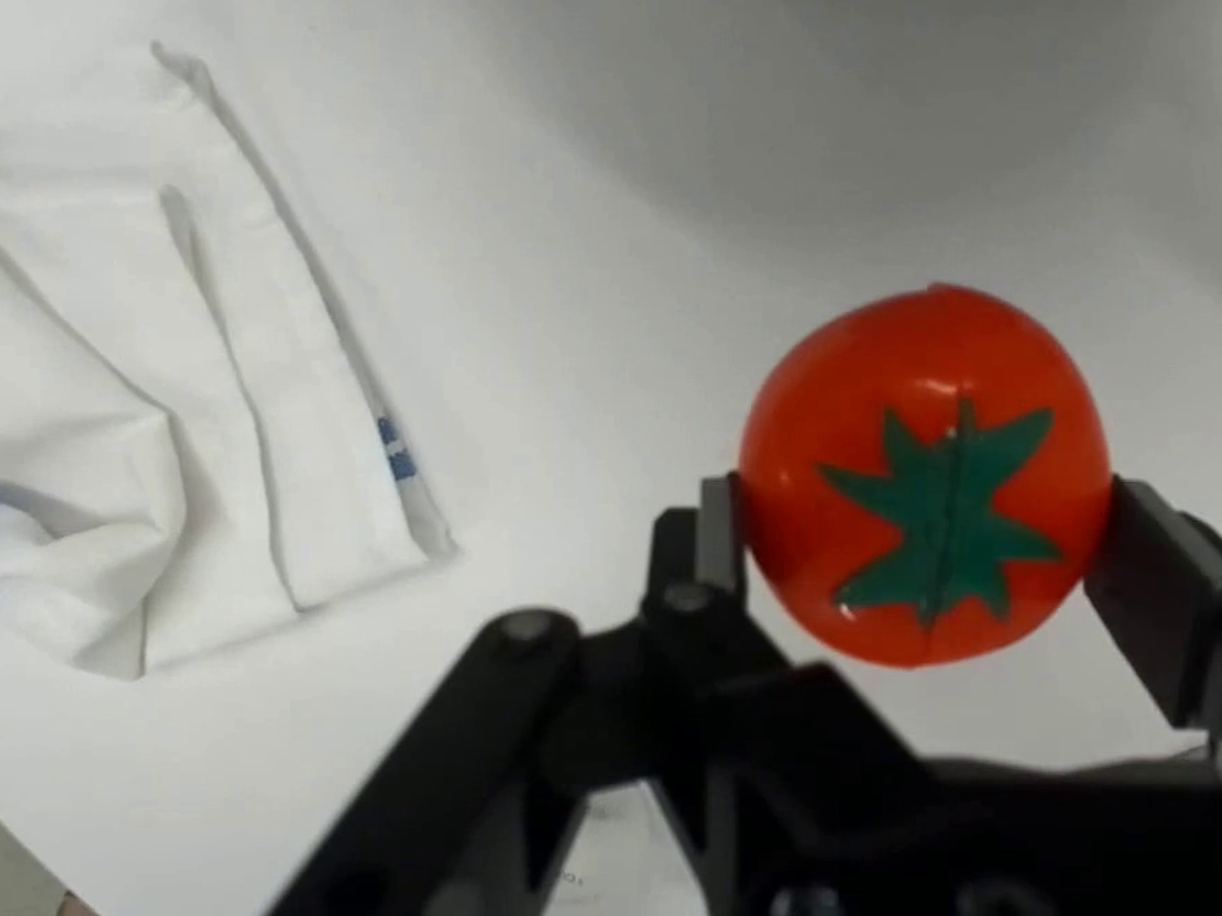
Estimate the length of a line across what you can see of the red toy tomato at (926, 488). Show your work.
Real size ≈ 5.6 cm
Endpoints: (872, 304), (975, 656)
Size in pixels = √((975 - 872)² + (656 - 304)²) = 367 px
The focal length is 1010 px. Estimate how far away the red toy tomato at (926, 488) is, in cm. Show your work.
Depth = focal length × real size / size in pixels = 1010 × 5.6 / 367 = 15.4 cm
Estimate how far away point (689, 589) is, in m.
0.125
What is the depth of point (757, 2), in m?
0.294
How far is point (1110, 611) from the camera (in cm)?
16.2
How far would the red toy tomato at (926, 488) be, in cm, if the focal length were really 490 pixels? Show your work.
Depth = focal length × real size / size in pixels = 490 × 5.6 / 367 = 7.5 cm
